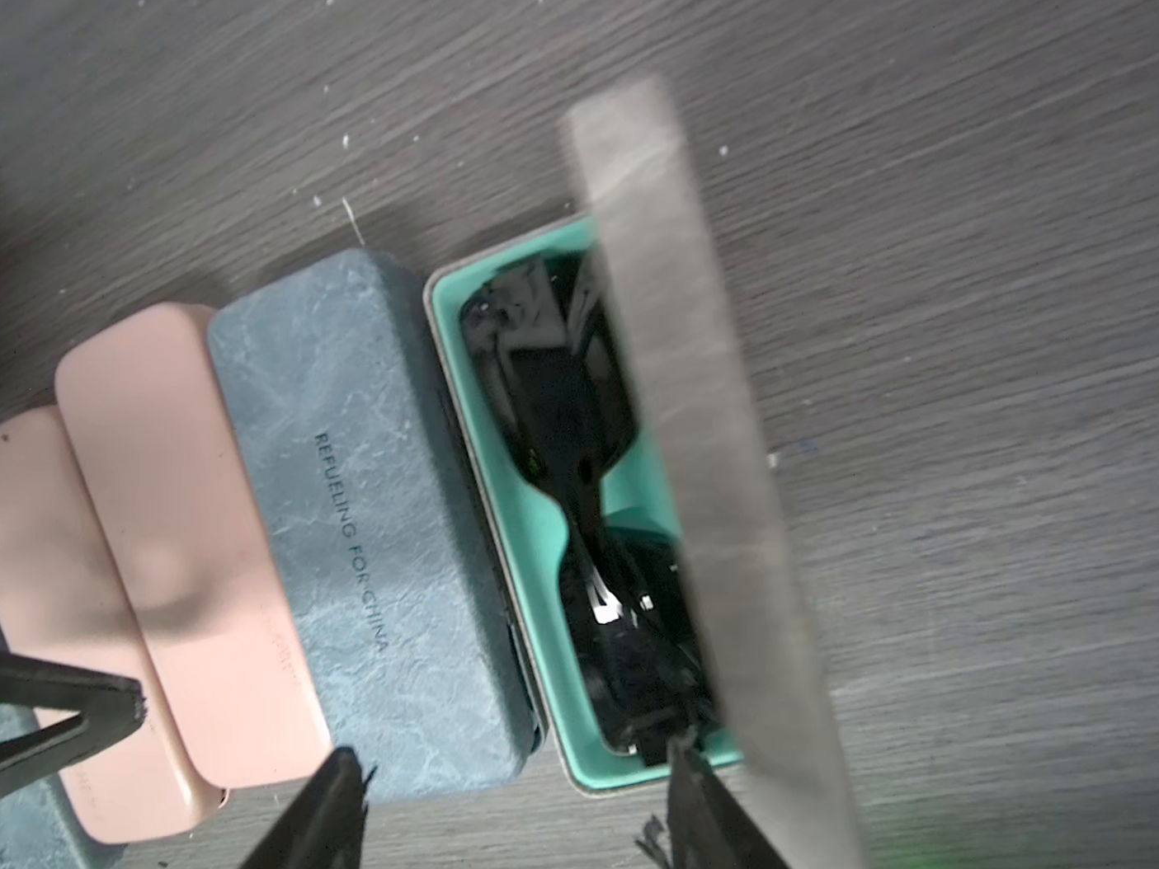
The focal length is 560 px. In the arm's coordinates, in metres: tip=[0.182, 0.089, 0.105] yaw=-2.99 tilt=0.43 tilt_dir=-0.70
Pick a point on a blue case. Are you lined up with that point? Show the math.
Blue case: at (344, 506)
Spot straight below the gripper: (599, 618)
Error right in the image ≈ -0.078 m
Error up in the image ≈ 0.025 m
Image right, in the arm's axes = (cos(yaw), sin(yaw)) = (cos(-2.99), sin(-2.99)) = (-0.989, -0.151)
Image up, in the arm's axes = (-sin(yaw), cos(yaw)) = (0.151, -0.989)
Move = error right · image right + error up · image up = -0.078 · (-0.989, -0.151) + 0.025 · (0.151, -0.989) = (0.081, -0.013) m
Goal = tip + move = (0.182, 0.089) + (0.081, -0.013) = (0.263, 0.076) m
Length of the move = √(0.081² + (-0.013)²) = 0.082 m
Lined up (within 0.02 m)? 0.082 ≥ 0.02, so no
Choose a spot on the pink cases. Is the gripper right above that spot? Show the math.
Pink cases: at (172, 506)
Spot straight below the gripper: (599, 618)
Error right in the image ≈ -0.149 m
Error up in the image ≈ 0.019 m
Image right, in the arm's axes = (cos(yaw), sin(yaw)) = (cos(-2.99), sin(-2.99)) = (-0.989, -0.151)
Image up, in the arm's axes = (-sin(yaw), cos(yaw)) = (0.151, -0.989)
Move = error right · image right + error up · image up = -0.149 · (-0.989, -0.151) + 0.019 · (0.151, -0.989) = (0.150, 0.004) m
Goal = tip + move = (0.182, 0.089) + (0.150, 0.004) = (0.332, 0.093) m
Length of the move = √(0.150² + 0.004²) = 0.150 m
Lined up (within 0.02 m)? 0.150 ≥ 0.02, so no
